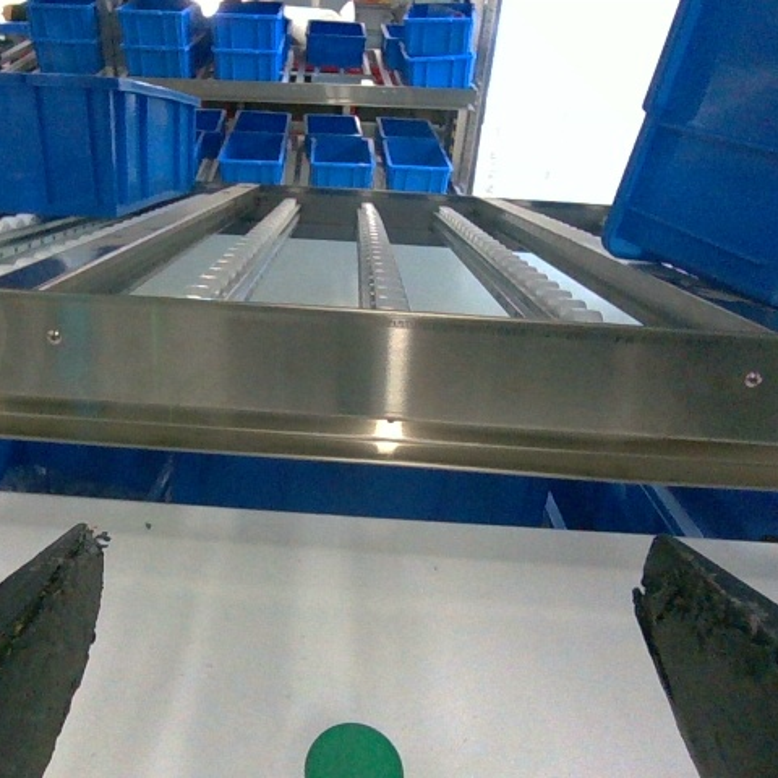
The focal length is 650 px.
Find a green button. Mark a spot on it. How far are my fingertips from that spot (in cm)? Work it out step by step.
Where the fingertips would meet: at (368, 548), depth ≈ 10.1 cm
Green button: at (355, 754), depth ≈ 24.7 cm
Forward = object depth - fingertip depth = 24.7 - 10.1 = 14.6 cm
Right of the fingertips ≈ 0.8 cm
Down from the fingertips ≈ 11.2 cm
Total distance = √(forward² + right² + down²) = √(14.6² + 0.8² + 11.2²) = 18.4 cm
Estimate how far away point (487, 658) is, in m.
0.378
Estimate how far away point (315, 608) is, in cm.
40.4
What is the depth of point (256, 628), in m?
0.389
